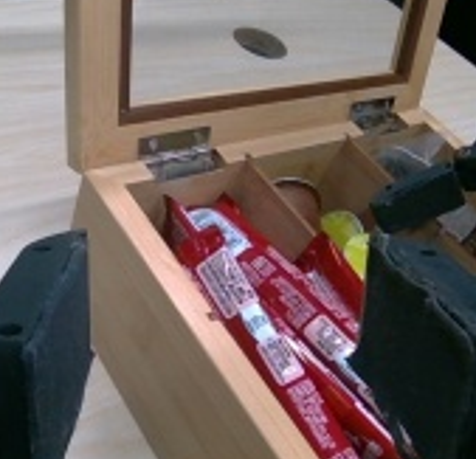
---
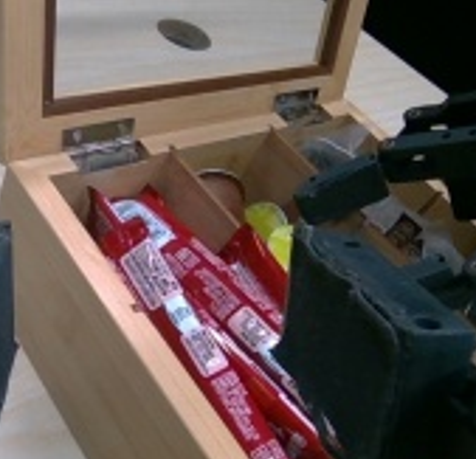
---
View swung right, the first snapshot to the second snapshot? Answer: Yes
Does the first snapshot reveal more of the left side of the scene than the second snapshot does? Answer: Yes
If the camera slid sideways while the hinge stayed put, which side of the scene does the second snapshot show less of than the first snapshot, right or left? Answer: Left
